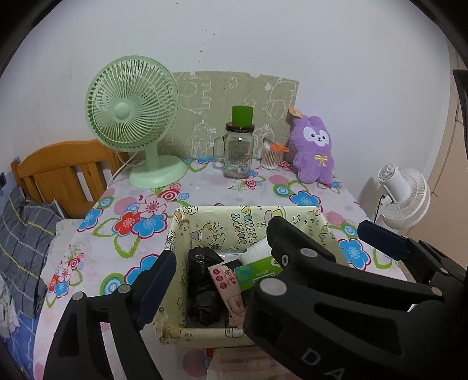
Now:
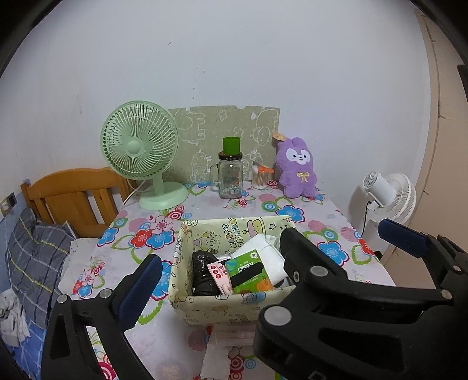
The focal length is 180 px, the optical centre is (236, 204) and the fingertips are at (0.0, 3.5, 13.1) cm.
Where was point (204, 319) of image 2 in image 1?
[204, 346]
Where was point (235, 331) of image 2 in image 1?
[243, 360]
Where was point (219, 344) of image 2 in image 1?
[224, 377]
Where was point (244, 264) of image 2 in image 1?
[262, 274]
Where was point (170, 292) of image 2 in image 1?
[156, 320]
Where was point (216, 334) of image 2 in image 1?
[220, 365]
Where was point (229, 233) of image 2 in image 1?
[239, 225]
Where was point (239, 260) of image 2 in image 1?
[255, 267]
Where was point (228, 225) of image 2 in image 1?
[239, 215]
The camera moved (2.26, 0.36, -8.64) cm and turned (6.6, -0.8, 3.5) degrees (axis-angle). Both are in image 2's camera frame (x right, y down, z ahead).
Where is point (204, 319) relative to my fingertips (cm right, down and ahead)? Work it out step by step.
In image 1: (204, 346)
Lens distortion: too large to triangulate
Depth ~ 21.0 cm
Right of the camera ~ -4.4 cm
Down from the camera ~ 16.0 cm
From the fingertips = (right, down, depth) - fingertips = (-4.4, 16.0, 21.0) - (0.0, 3.5, 13.1) = (-4.4, 12.5, 7.9) cm
Would the fingertips close on that exact spot? no
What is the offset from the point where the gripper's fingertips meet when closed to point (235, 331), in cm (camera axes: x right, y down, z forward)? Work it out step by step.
In image 1: (243, 360)
Lens distortion: too large to triangulate
Depth ~ 20.3 cm
Right of the camera ~ -0.1 cm
Down from the camera ~ 17.5 cm
From the fingertips = (right, down, depth) - fingertips = (-0.1, 17.5, 20.3) - (0.0, 3.5, 13.1) = (-0.1, 14.0, 7.2) cm
Would the fingertips close on that exact spot? no
